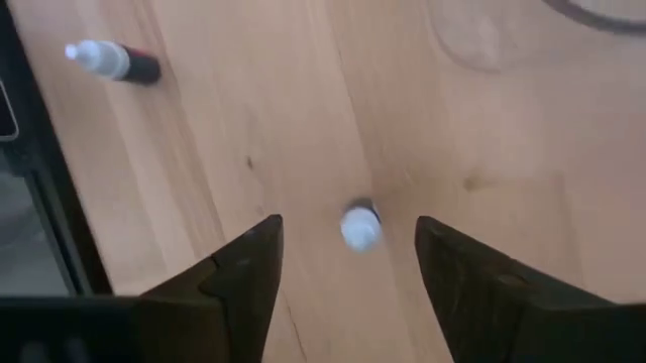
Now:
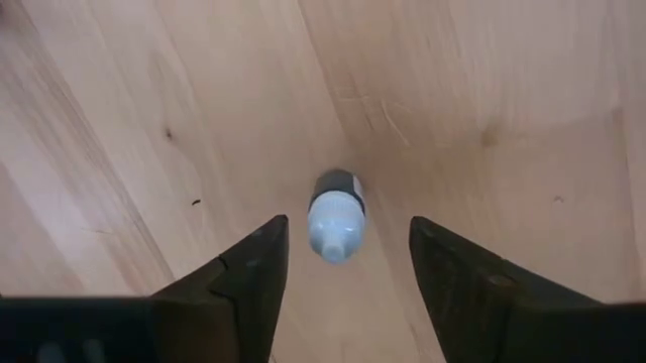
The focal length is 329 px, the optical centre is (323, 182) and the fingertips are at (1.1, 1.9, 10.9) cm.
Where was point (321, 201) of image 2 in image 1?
[350, 214]
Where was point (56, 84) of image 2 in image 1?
[183, 126]
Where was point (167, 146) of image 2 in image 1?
[247, 172]
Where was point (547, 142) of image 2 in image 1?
[512, 189]
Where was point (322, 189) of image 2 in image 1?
[351, 206]
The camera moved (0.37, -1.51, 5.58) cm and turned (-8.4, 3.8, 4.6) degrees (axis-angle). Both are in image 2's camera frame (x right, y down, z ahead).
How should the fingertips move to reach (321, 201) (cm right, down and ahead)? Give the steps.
Match in image 1: (350, 214)
Lens distortion: small
With the camera's turn undone = (350, 214) rotated by (8.4, -3.8, -4.6) degrees = (329, 164)
Shift in y = 164 − 201 = -37 px
Pixels from centre = 164 − 182 = -18 px
Depth = (focal length × move down − pixels from centre × move ahead) / shift = (329 × (-1.51) − (-18) × 5.58) / (-37) = (-496.79 − (-100.44)) / (-37) = -396.35 / (-37) = 10.7 cm
Right of the camera = (x − centre x) × depth / focal length = (321 − 323) × 10.7 / 329 = -0.1 cm
Down from the camera = (y − centre y) × depth / focal length = (201 − 182) × 10.7 / 329 = 0.6 cm
From the fingertips = (right, down, depth) − fingertips = (-0.1, 0.6, 10.7) − (1.1, 1.9, 10.9) = (-1.2, -1.3, -0.2) cm
If I closed now, would that point be between the fingertips? maybe
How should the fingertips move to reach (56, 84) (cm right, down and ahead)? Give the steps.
Match in image 1: (183, 126)
Lens distortion: small
With the camera's turn undone = (183, 126) rotated by (8.4, -3.8, -4.6) degrees = (145, 85)
Shift in x = 145 − 56 = 89 px
Pixels from centre = 145 − 323 = -178 px
Depth = (focal length × move right − pixels from centre × move ahead) / shift = (329 × 0.37 − (-178) × 5.58) / 89 = (121.73 − (-993.24)) / 89 = 1114.97 / 89 = 12.5 cm
Right of the camera ≈ -10.3 cm
Down from the camera ≈ -3.8 cm
From the fingertips = (right, down, depth) − fingertips = (-10.3, -3.8, 12.5) − (1.1, 1.9, 10.9) = (-11.4, -5.7, 1.6) cm
If I closed now, would that point be between the fingertips? no
